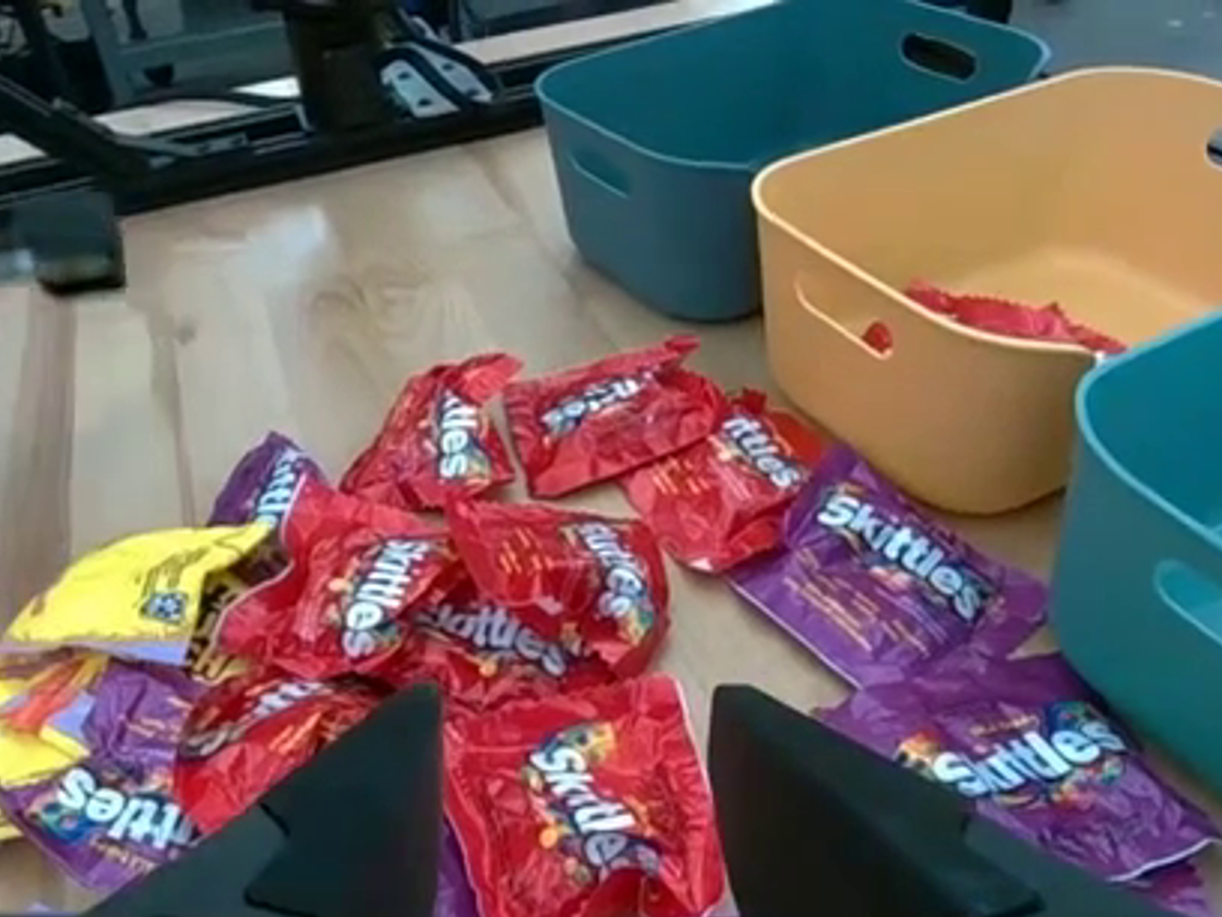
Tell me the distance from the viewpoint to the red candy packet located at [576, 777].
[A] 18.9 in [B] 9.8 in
B
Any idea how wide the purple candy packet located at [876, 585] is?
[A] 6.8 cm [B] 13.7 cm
A
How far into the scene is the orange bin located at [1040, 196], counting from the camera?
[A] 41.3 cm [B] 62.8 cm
A
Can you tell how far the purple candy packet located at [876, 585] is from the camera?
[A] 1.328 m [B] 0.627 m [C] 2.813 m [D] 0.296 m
D
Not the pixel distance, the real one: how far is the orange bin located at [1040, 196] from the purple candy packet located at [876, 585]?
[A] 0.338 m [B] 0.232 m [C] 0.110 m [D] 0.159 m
B
